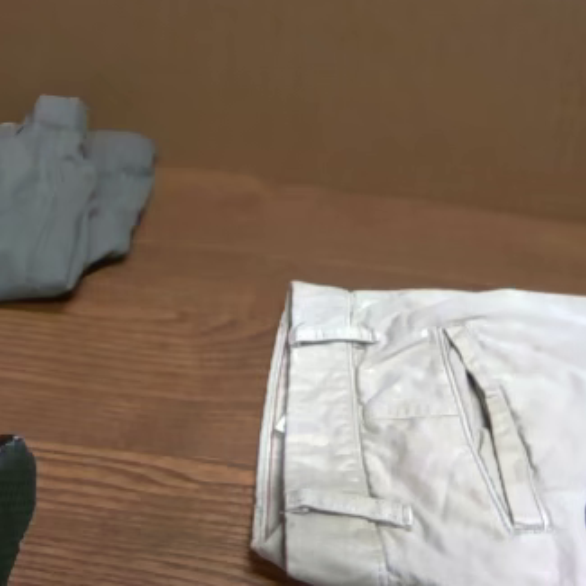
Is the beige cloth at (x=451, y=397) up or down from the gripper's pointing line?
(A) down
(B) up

(A)

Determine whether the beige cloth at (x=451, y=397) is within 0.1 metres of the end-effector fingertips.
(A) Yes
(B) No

(B)

